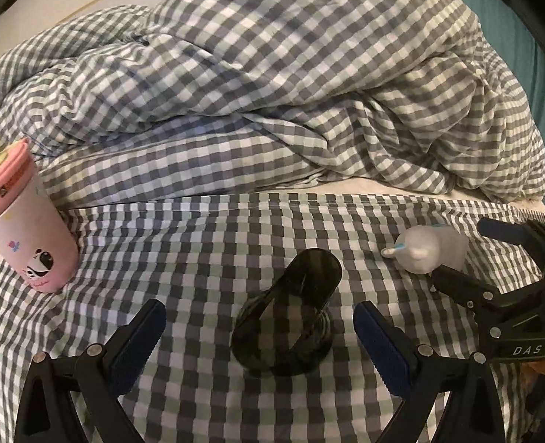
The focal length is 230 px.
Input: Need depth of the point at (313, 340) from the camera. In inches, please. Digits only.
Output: 4.9
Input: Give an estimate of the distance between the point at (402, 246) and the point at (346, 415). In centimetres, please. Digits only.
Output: 12.0
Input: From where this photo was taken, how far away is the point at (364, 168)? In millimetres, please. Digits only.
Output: 249
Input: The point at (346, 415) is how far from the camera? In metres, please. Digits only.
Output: 0.091
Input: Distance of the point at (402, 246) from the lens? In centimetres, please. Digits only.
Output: 14.7
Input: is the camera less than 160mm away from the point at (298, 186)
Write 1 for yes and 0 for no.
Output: 0
